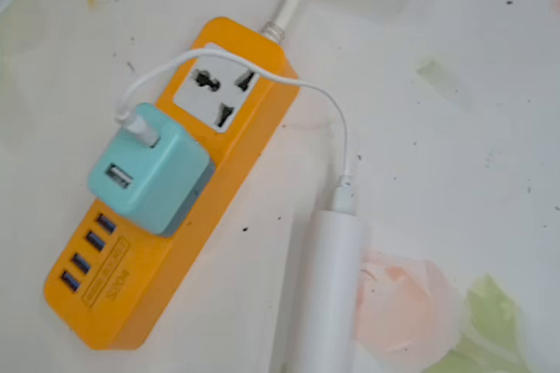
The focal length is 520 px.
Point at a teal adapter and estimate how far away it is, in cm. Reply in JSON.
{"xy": [144, 180], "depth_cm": 20.5}
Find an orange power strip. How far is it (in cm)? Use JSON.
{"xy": [119, 271], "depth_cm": 24.8}
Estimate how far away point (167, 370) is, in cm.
26.1
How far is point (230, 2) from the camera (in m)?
0.302
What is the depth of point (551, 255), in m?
0.213
